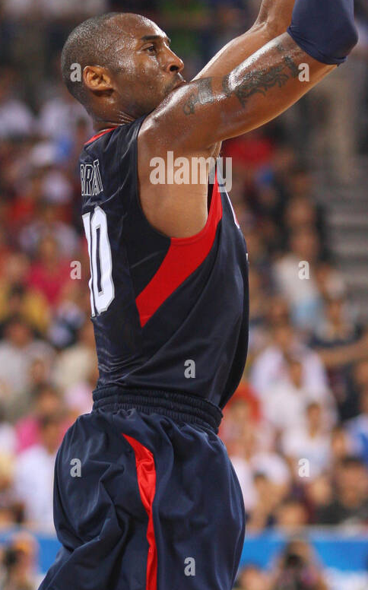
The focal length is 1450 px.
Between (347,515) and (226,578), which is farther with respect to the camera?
(347,515)

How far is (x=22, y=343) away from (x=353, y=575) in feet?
10.4

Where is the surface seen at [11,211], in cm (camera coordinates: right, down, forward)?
(-142, -69, 1198)

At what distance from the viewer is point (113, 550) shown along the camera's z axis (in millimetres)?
4110

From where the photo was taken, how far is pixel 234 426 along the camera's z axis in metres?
10.0

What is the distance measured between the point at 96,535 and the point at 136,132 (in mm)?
1150

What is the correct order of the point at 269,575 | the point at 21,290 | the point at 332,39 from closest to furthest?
1. the point at 332,39
2. the point at 269,575
3. the point at 21,290

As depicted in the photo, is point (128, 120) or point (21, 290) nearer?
point (128, 120)

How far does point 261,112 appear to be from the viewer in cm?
392

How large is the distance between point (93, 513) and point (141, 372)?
1.39 ft

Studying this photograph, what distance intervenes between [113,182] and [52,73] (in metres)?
9.20

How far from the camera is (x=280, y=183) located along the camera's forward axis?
1241 centimetres

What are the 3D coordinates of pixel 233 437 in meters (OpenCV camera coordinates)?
(0.33, 0.97, 9.97)

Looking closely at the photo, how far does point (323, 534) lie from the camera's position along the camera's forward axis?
29.3 feet

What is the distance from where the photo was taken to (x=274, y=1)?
15.4 feet

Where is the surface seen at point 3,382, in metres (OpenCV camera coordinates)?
(-1.31, 0.63, 10.58)

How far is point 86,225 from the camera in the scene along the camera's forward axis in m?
4.36

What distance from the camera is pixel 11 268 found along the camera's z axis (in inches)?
444

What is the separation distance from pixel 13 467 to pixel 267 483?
67.8 inches

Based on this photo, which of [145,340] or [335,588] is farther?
[335,588]

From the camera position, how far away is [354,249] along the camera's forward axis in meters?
13.1

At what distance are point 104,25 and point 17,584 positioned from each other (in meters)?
4.97

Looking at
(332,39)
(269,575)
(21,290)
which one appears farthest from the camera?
(21,290)
